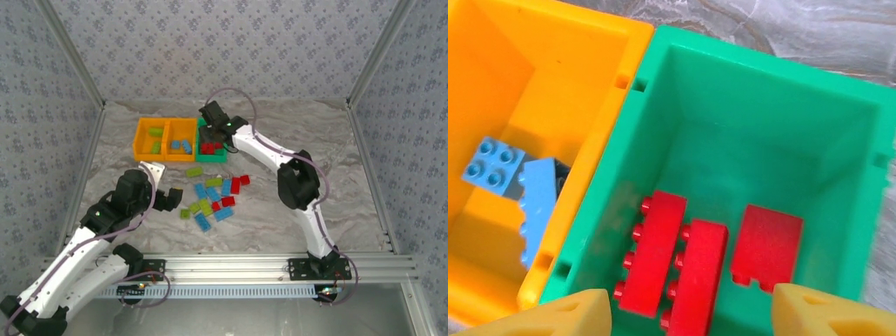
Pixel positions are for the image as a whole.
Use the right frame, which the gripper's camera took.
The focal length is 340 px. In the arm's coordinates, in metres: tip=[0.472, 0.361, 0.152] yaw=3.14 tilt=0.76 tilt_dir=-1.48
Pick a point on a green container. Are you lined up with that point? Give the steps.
Green container: pixel (754, 131)
Where the gripper would land, going straight down: (705, 294)
Error right in the picture ≈ 0.033 m
Error up in the picture ≈ 0.093 m
Picture right, in the arm's axes = (cos(yaw), sin(yaw)) = (cos(3.14), sin(3.14)) = (-1.000, 0.002)
Picture up, in the arm's axes = (-sin(yaw), cos(yaw)) = (-0.002, -1.000)
Move = error right * picture right + error up * picture up = 0.033 * (-1.000, 0.002) + 0.093 * (-0.002, -1.000) = (-0.033, -0.093) m
New position = tip + move = (0.472, 0.361) + (-0.033, -0.093) = (0.439, 0.268) m
Distance to move = sqrt((-0.033)^2 + (-0.093)^2) = 0.099 m
Lined up (within 0.02 m)? 0.099 >= 0.02, so no
